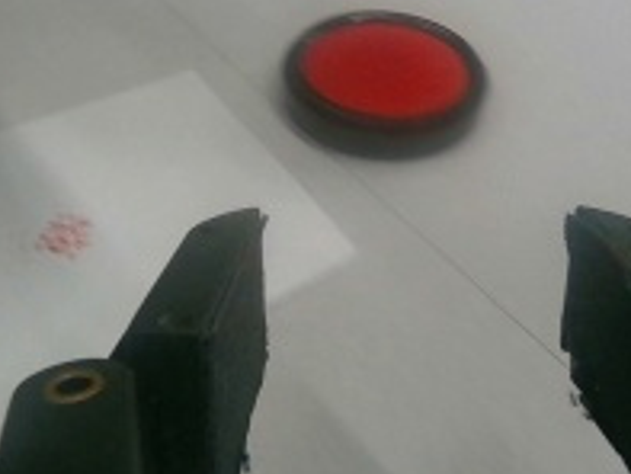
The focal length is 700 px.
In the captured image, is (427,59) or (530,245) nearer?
(530,245)

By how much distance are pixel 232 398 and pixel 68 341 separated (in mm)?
107

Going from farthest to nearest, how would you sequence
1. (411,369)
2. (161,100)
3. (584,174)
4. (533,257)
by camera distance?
1. (161,100)
2. (584,174)
3. (533,257)
4. (411,369)

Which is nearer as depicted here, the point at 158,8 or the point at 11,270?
the point at 11,270

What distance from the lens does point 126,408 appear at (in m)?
0.064

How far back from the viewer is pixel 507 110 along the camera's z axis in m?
0.237

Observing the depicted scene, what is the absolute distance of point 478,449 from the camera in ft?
0.508

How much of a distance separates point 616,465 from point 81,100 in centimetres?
19.3

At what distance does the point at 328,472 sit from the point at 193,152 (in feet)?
0.364

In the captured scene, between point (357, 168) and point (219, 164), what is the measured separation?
0.139ft

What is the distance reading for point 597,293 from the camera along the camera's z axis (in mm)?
88

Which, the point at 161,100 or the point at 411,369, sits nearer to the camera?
the point at 411,369

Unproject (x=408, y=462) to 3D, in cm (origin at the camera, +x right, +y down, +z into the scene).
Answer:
(2.1, 5.0, 15.3)

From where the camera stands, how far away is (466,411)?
16.1 centimetres

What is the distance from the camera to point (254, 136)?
22.5cm

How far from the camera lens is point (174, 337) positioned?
70 mm

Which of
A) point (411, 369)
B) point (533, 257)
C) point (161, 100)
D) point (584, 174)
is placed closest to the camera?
point (411, 369)

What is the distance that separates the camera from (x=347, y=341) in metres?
0.174

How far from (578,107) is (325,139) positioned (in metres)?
0.091

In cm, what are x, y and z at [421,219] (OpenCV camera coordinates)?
(3.1, -0.5, 20.2)

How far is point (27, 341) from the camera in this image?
17.3 cm

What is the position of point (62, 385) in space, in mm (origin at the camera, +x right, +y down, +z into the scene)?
(-24, 14, 68)

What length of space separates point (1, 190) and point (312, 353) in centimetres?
10.6
